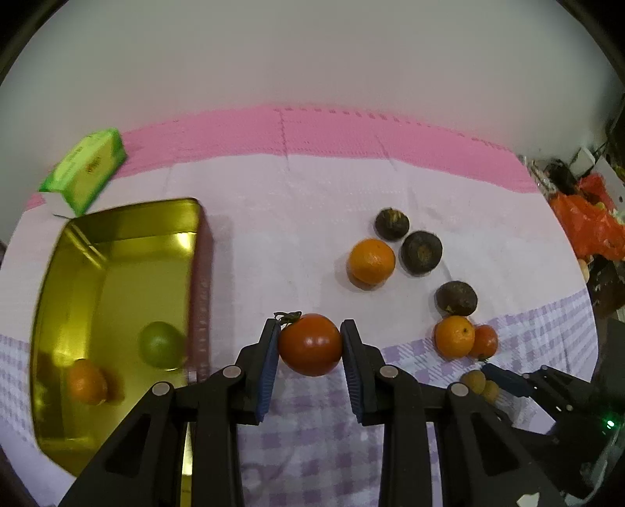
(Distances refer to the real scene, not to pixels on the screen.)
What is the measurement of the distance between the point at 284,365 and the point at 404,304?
4.63 inches

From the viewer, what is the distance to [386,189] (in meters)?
0.277

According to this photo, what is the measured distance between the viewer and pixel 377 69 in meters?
0.302

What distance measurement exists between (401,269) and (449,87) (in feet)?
1.353

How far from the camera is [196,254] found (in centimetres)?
15.5

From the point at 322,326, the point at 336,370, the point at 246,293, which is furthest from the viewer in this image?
the point at 246,293

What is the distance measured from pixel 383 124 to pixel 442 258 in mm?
282

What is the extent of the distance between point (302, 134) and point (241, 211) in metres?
0.172

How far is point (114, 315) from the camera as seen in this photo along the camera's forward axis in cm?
16.4

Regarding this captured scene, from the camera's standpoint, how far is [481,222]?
0.920 feet

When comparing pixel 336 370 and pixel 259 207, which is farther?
pixel 259 207

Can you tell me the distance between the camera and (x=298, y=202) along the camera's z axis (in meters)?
0.250

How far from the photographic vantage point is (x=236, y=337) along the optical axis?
0.174m

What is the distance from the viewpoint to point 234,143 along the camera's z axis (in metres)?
0.295

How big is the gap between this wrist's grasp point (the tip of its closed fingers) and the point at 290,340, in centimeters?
2.7

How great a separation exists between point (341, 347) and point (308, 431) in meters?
0.093

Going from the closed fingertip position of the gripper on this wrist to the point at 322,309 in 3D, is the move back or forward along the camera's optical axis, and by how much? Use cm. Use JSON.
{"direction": "forward", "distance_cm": 6.5}

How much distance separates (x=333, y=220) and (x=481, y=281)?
185mm

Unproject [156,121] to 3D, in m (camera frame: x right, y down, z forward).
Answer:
(-0.284, -0.264, 0.318)

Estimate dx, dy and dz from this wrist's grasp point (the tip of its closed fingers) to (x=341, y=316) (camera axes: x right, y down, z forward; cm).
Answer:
(2.6, 0.8, 6.4)

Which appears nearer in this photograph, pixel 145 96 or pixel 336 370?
pixel 336 370

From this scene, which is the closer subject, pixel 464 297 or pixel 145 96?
pixel 464 297

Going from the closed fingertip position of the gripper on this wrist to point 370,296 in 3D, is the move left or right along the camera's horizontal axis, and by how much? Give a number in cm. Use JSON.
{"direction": "right", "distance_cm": 5.3}

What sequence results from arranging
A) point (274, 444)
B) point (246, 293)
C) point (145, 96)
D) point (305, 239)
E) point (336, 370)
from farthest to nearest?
1. point (145, 96)
2. point (305, 239)
3. point (246, 293)
4. point (336, 370)
5. point (274, 444)

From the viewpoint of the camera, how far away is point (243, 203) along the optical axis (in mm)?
241

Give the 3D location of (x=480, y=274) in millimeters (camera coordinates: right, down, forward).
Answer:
(199, 12, 232)

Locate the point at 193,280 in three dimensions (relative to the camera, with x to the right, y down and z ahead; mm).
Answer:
(-77, 10, 144)
